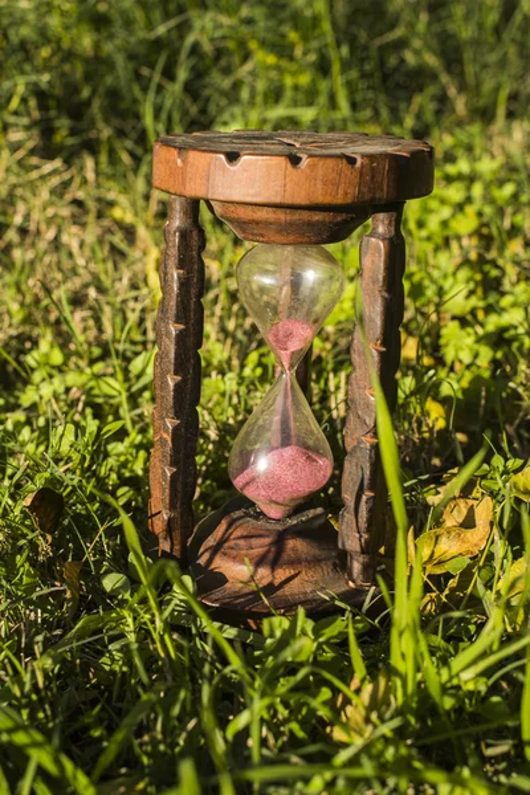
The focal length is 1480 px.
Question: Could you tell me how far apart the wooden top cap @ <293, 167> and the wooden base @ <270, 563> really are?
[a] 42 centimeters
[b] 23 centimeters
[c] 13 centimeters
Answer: c

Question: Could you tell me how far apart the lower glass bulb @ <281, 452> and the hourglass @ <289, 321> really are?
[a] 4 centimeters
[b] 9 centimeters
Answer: a

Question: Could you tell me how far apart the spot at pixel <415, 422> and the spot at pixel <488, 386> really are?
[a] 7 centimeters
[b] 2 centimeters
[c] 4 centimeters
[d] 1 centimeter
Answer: c

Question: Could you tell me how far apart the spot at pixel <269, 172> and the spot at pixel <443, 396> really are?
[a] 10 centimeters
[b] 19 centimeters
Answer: b

